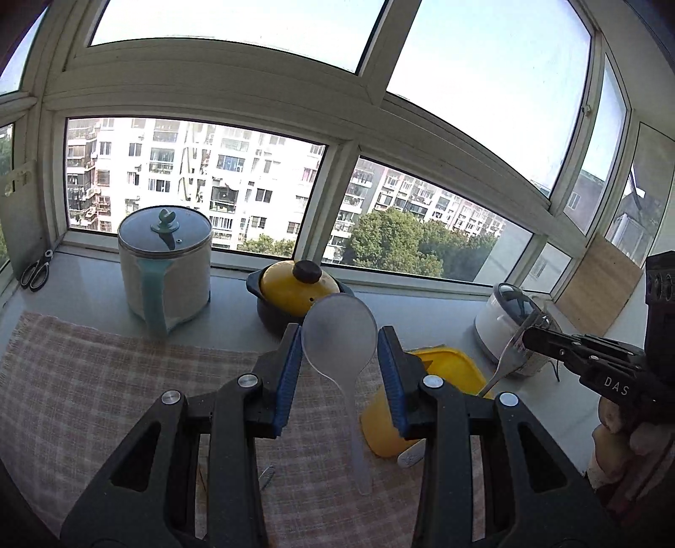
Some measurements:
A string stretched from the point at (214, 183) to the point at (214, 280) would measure 20.3 cm.
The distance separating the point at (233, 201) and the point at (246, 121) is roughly 17.9 cm.
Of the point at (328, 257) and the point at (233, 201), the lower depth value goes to the point at (233, 201).
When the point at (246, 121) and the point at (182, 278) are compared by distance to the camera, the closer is the point at (182, 278).
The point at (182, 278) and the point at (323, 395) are 27.8 cm apart.
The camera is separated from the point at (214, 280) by 51.0 cm.
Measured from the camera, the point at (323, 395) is 37.1 cm away.
